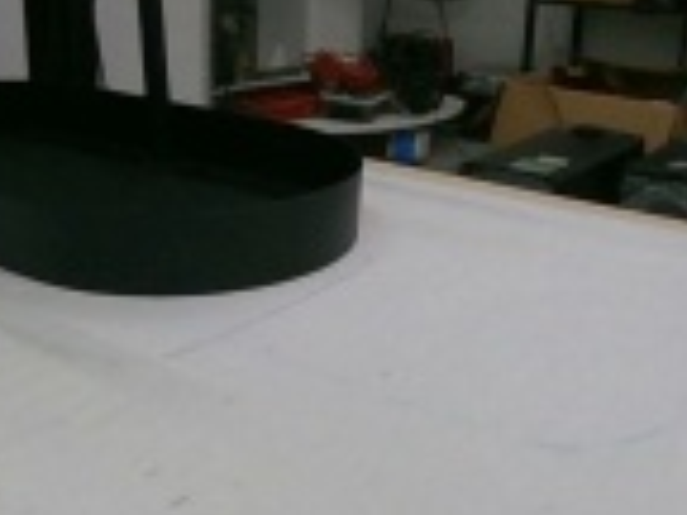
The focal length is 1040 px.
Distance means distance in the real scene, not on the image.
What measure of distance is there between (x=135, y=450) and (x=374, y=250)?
17.2 centimetres

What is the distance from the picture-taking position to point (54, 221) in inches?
14.00

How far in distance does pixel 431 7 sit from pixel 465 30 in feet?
0.458

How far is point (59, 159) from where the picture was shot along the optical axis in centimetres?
52.9

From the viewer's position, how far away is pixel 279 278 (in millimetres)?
372

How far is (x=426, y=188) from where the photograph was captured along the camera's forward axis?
1.630 feet

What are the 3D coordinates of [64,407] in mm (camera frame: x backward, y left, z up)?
(-281, 78, -42)

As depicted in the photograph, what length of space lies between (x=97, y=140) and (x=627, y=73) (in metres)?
2.778

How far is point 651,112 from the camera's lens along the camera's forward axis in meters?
2.553

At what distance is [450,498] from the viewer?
24.4cm

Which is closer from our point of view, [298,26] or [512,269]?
[512,269]

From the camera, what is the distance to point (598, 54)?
11.285 ft

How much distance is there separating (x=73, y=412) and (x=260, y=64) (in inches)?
110.02

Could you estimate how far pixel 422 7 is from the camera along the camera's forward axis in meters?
3.551

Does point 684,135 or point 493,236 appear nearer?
point 493,236

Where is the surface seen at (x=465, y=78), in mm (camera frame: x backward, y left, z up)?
(-3305, -370, 555)

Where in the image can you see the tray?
(78, 202)
